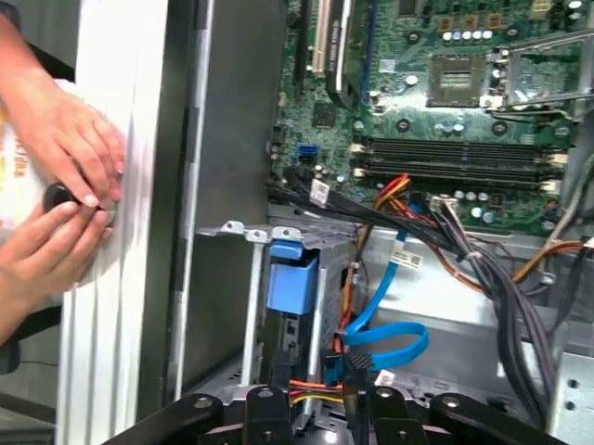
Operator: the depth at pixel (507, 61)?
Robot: Roughly 28.6 centimeters from the viewpoint.
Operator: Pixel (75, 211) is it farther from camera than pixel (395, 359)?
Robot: yep
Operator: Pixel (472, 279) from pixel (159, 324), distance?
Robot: I get 24.9 centimeters.
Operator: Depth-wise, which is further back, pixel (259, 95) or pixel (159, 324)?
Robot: Probably pixel (259, 95).
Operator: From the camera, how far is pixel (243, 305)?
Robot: The camera is 34.1 centimeters from pixel (243, 305).
